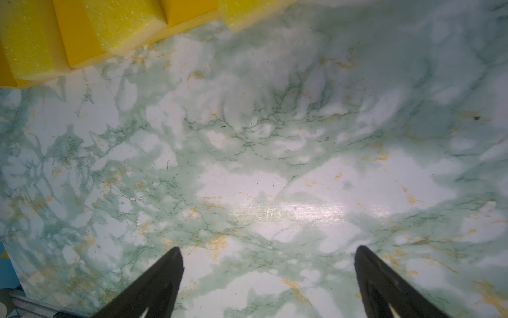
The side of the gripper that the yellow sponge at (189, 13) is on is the left.
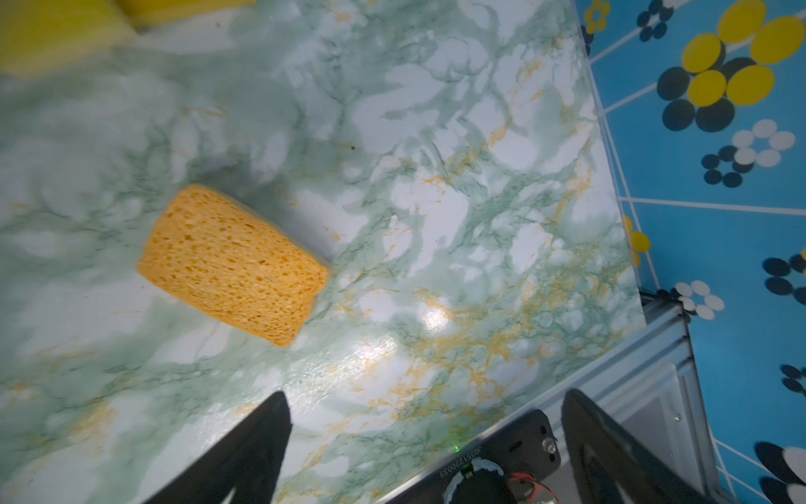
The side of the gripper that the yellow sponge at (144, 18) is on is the left.
